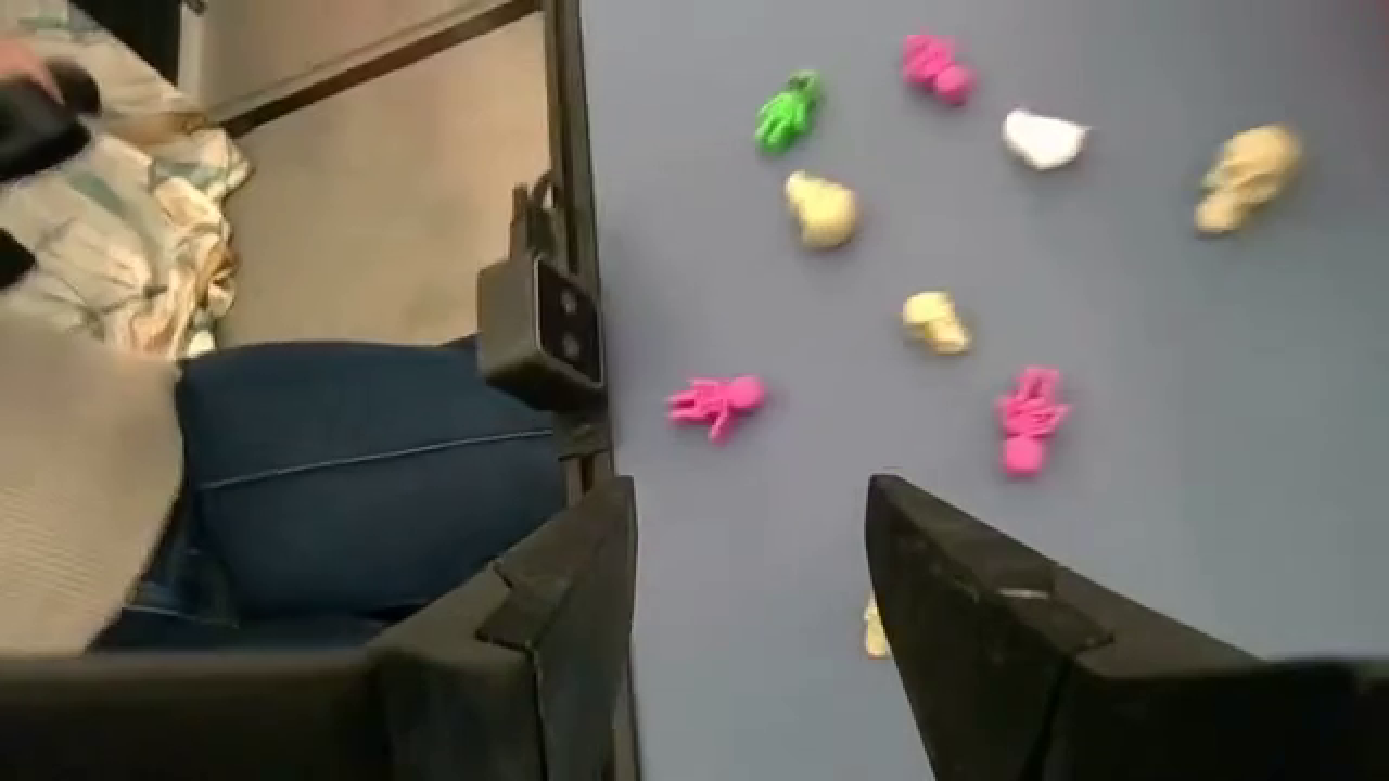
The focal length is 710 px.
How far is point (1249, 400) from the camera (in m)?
0.212
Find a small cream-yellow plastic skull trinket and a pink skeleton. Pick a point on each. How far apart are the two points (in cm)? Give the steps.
Small cream-yellow plastic skull trinket: at (934, 324), depth ≈ 23.9 cm
Pink skeleton: at (1029, 411), depth ≈ 22.2 cm
Offset in the image plane ≈ 3.8 cm
Depth offset = 23.9 − 22.2 = 1.7 cm
Distance = √(offset in the image plane² + depth offset²) = √(3.8² + 1.7²) = 4.2 cm
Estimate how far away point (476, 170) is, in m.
1.282
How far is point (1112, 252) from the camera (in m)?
0.238
